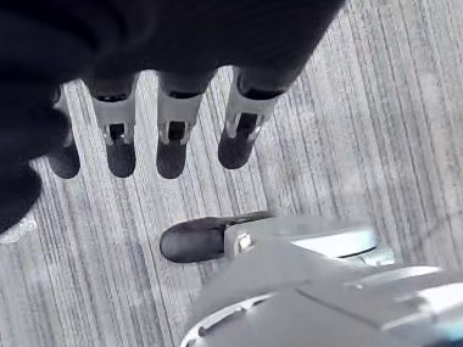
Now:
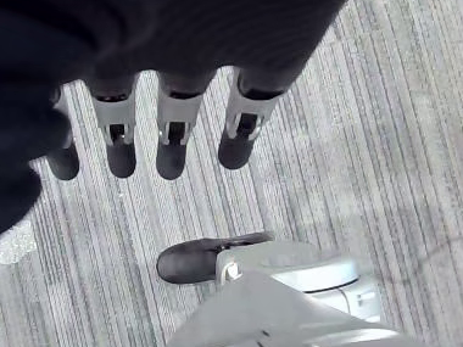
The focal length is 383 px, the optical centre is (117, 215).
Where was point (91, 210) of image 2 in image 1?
[94, 188]
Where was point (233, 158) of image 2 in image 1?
on the gripper
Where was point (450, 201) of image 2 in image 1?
[451, 179]
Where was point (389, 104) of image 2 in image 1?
[394, 81]
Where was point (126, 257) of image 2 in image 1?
[128, 236]
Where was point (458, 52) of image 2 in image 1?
out of view
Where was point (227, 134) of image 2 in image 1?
on the gripper
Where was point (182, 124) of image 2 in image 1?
on the gripper
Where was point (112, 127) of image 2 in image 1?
on the gripper
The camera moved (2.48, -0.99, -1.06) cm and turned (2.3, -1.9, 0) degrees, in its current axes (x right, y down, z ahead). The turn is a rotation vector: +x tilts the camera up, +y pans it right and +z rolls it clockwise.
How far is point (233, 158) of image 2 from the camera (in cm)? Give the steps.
In image 1: it moves with the camera, so can't triangulate
Depth ≈ 19.1 cm
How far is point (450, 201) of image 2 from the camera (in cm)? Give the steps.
In image 1: (451, 179)
Lens distortion: small
Corrected for the turn = (451, 179) rotated by (-2.3, 1.9, 0) degrees = (473, 194)
Parallax in x = 473 - 450 = 23 px
Pixels from centre = 473 - 117 = 356 px
Depth = (focal length · move right - pixels from centre · move ahead) / parallax = (383 · 2.48 - 356 · (-1.06)) / 23 = (949.84 - (-377.36)) / 23 = 1327.2 / 23 = 57.7 cm
